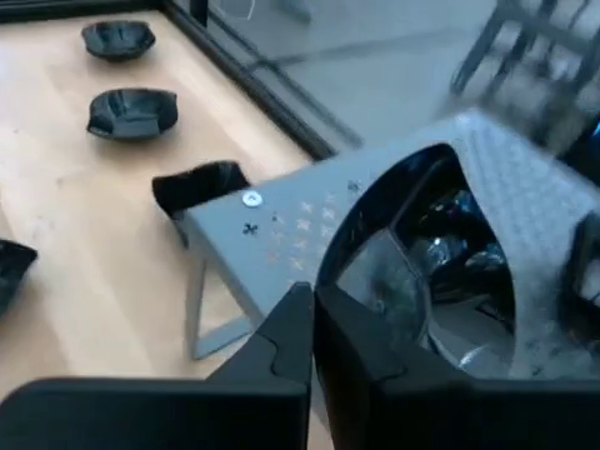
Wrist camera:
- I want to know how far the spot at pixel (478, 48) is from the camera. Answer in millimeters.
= 2488
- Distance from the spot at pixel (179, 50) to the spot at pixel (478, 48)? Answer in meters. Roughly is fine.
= 2.43
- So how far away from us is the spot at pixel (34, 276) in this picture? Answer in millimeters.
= 293
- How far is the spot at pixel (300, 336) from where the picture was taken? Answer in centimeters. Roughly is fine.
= 7
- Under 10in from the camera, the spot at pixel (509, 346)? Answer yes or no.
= Yes
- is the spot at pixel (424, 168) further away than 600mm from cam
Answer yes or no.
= No
